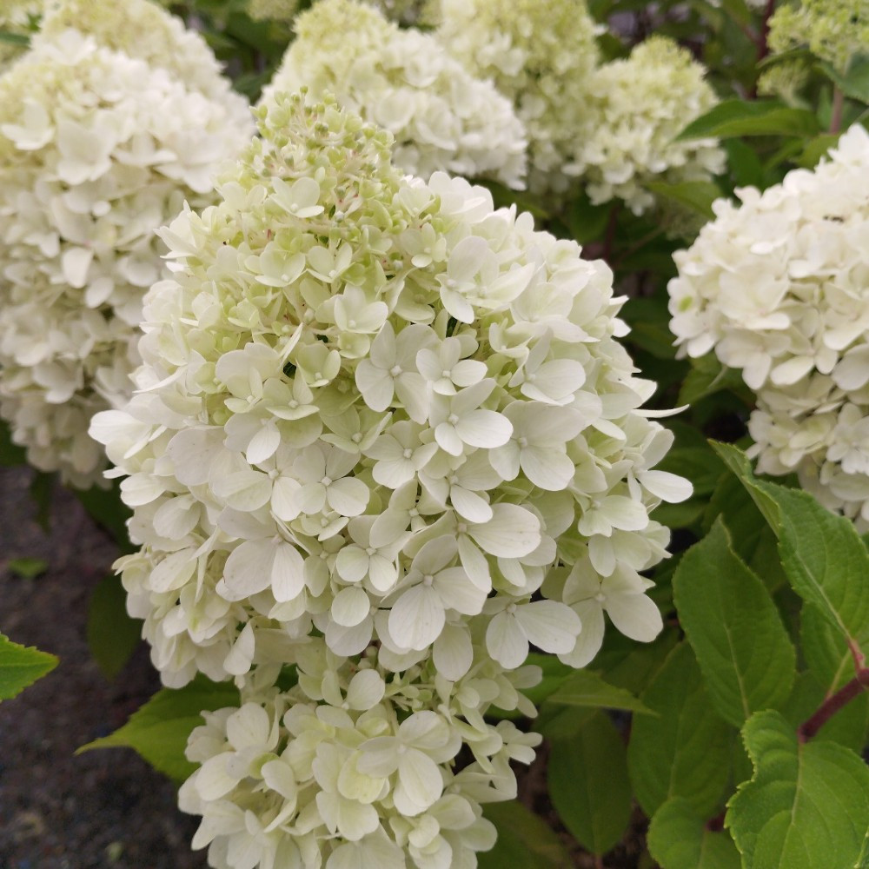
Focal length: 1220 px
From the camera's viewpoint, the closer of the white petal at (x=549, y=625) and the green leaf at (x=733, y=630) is the white petal.
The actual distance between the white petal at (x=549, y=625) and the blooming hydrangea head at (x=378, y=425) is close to 6.1 cm.
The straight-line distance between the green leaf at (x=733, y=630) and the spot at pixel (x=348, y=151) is 17.1 cm.
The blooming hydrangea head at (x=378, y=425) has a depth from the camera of 26.7 cm.
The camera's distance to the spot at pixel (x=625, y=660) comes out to 41.7 cm.
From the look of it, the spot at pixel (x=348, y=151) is 27.5 cm from the camera.
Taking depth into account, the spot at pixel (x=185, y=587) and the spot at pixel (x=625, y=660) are 18.4 cm apart.
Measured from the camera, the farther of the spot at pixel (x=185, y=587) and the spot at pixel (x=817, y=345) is the spot at pixel (x=817, y=345).
